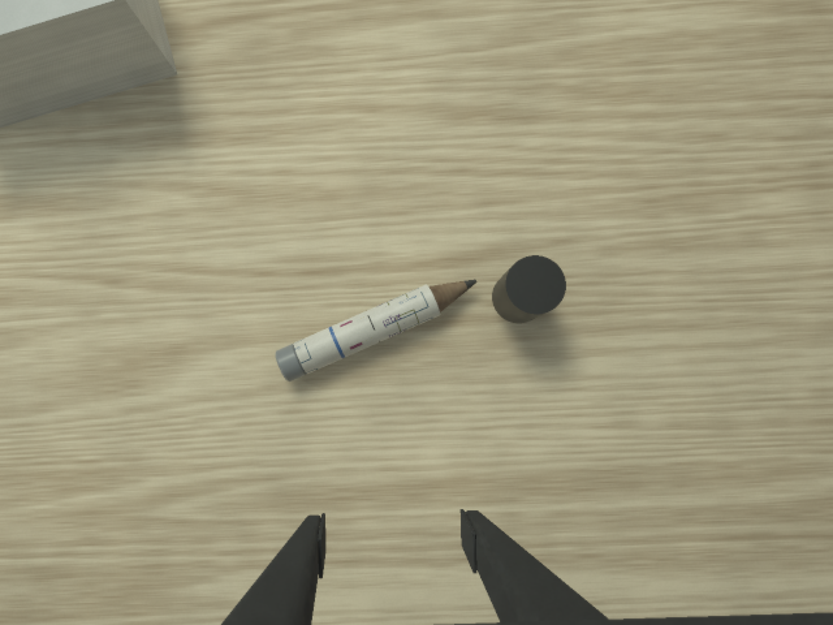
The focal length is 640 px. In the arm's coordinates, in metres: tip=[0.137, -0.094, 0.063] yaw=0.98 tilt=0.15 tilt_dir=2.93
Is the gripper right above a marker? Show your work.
Marker: pixel (367, 328)
Spot straight below the gripper: (394, 460)
Gap right in the image ~ -0.010 m
Gap up in the image ~ 0.064 m
Image right, in the arm's axes = (cos(yaw), sin(yaw)) = (cos(0.98), sin(0.98)) = (0.557, 0.830)
Image up, in the arm's axes = (-sin(yaw), cos(yaw)) = (-0.830, 0.557)
Move = gap right * image right + gap up * image up = -0.010 * (0.557, 0.830) + 0.064 * (-0.830, 0.557) = (-0.059, 0.027) m
New position = tip + move = (0.137, -0.094) + (-0.059, 0.027) = (0.078, -0.067) m
Length of the move = sqrt((-0.059)**2 + 0.027**2) = 0.065 m
Lined up (within 0.02 m)? 0.065 >= 0.02, so no
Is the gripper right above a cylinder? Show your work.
Cylinder: pixel (529, 289)
Spot straight below the gripper: (394, 460)
Gap right in the image ~ 0.062 m
Gap up in the image ~ 0.076 m
Image right, in the arm's axes = (cos(yaw), sin(yaw)) = (cos(0.98), sin(0.98)) = (0.557, 0.830)
Image up, in the arm's axes = (-sin(yaw), cos(yaw)) = (-0.830, 0.557)
Move = gap right * image right + gap up * image up = 0.062 * (0.557, 0.830) + 0.076 * (-0.830, 0.557) = (-0.029, 0.094) m
New position = tip + move = (0.137, -0.094) + (-0.029, 0.094) = (0.108, 0.000) m
Length of the move = sqrt((-0.029)**2 + 0.094**2) = 0.098 m
Lined up (within 0.02 m)? 0.098 >= 0.02, so no
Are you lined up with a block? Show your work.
Block: pixel (21, 52)
Spot straight below the gripper: (394, 460)
Gap right in the image ~ -0.164 m
Gap up in the image ~ 0.193 m
Image right, in the arm's axes = (cos(yaw), sin(yaw)) = (cos(0.98), sin(0.98)) = (0.557, 0.830)
Image up, in the arm's axes = (-sin(yaw), cos(yaw)) = (-0.830, 0.557)
Move = gap right * image right + gap up * image up = -0.164 * (0.557, 0.830) + 0.193 * (-0.830, 0.557) = (-0.252, -0.029) m
New position = tip + move = (0.137, -0.094) + (-0.252, -0.029) = (-0.115, -0.123) m
Length of the move = sqrt((-0.252)**2 + (-0.029)**2) = 0.254 m
Lined up (within 0.02 m)? 0.254 >= 0.02, so no
